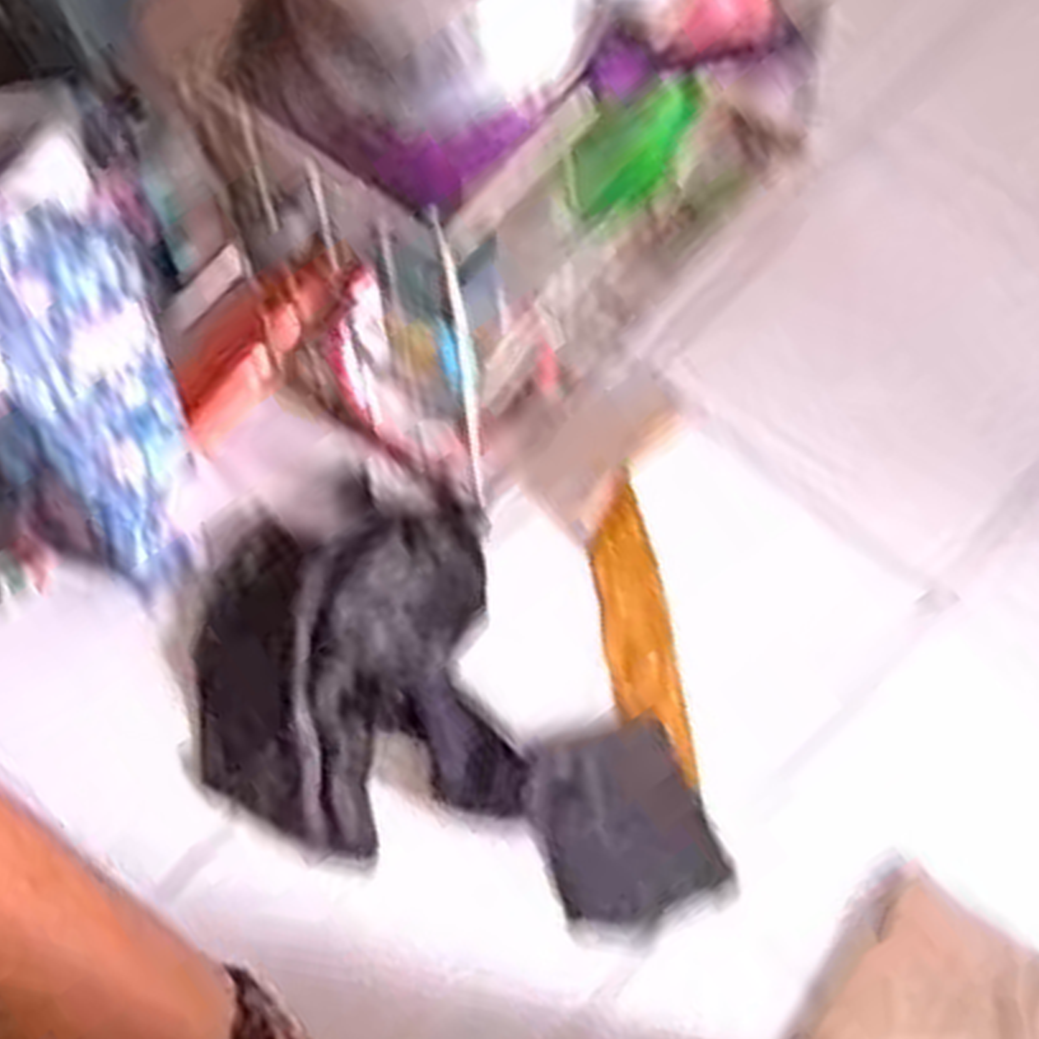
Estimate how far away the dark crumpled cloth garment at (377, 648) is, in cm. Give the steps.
Opposite edges: (356, 475), (356, 869)
True span: about 31.0 cm
Span in pixels = 869 - 475 = 394 px
Focal length: about 1640 px
Distance = focal length * true span / span in pixels = 1640 * 31.0 / 394 = 129.0 cm
